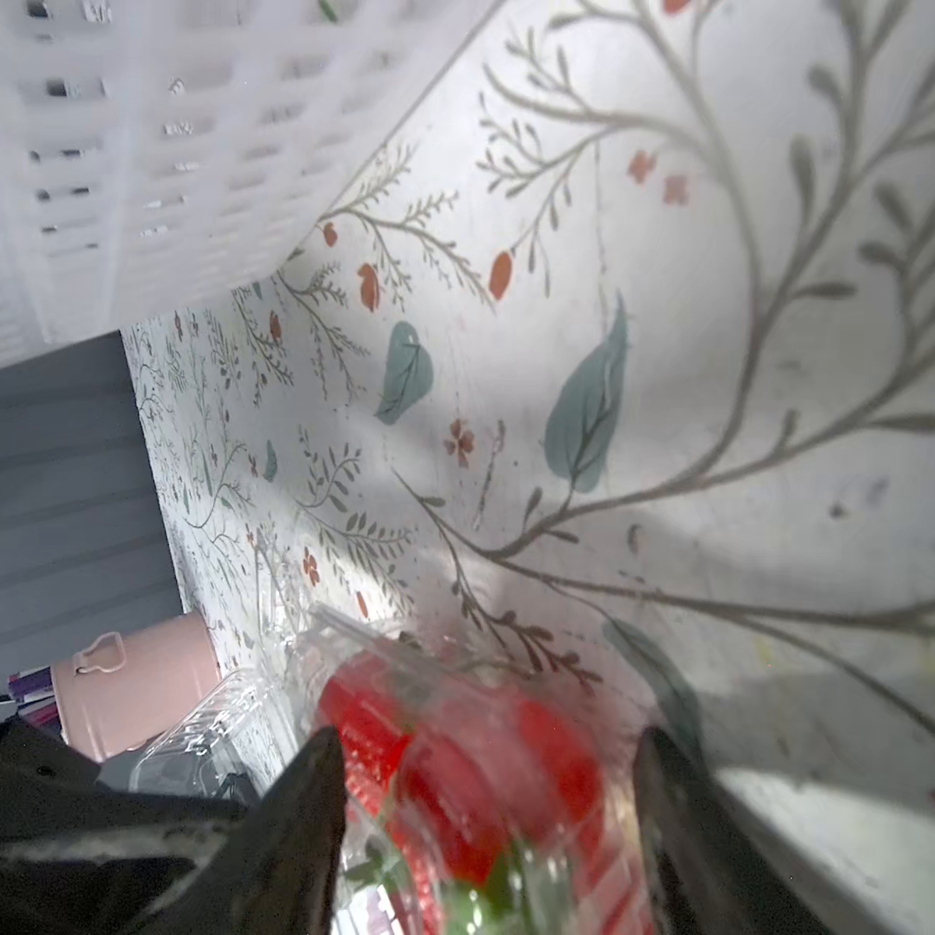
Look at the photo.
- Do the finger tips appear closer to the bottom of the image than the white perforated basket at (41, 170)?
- yes
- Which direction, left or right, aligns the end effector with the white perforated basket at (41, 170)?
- left
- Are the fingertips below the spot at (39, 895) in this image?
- no
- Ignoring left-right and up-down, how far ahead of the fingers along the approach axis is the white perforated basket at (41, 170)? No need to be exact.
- about 1 in
